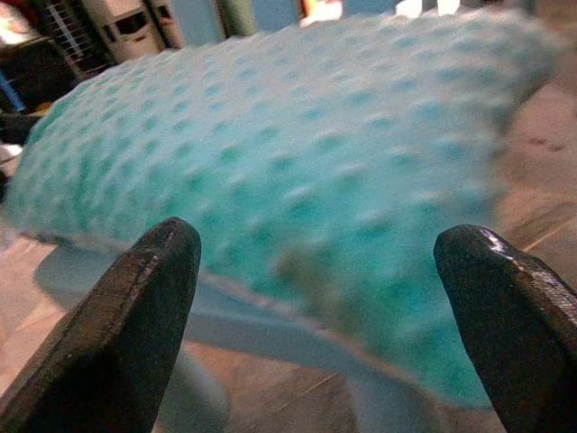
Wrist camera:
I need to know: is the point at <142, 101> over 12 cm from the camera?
yes
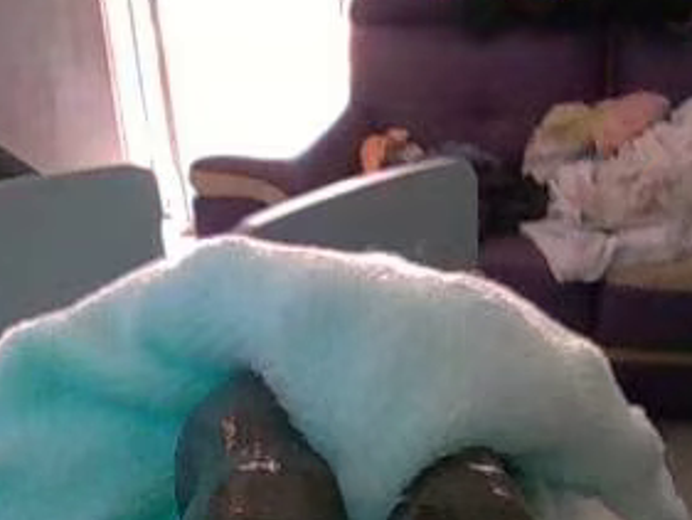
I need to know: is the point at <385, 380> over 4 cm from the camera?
yes
